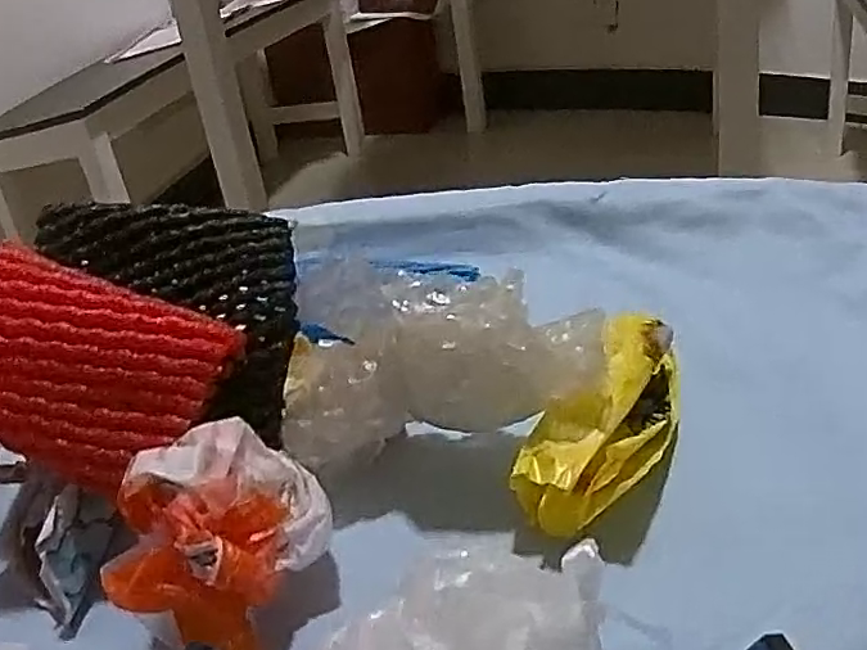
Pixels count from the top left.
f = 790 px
> Horizontal position check: is the pale blue cloth @ <818, 395> right or left of the orange-and-white plastic bag @ <208, 536> in the image?
right
> Is the yellow plastic bag @ <600, 433> narrow enough to fit between gripper fingers opened all the way to 20 millimetres? Yes or no?
No.
> I need the yellow plastic bag @ <600, 433> at the pale blue cloth @ <818, 395>. Do I move it left or right in the picture?
right
> Toward the pale blue cloth @ <818, 395> in the image: is the orange-and-white plastic bag @ <208, 536> moved up or down?
up
> Is the yellow plastic bag @ <600, 433> down or up from the orange-and-white plastic bag @ <208, 536> as it appears in the image?
up
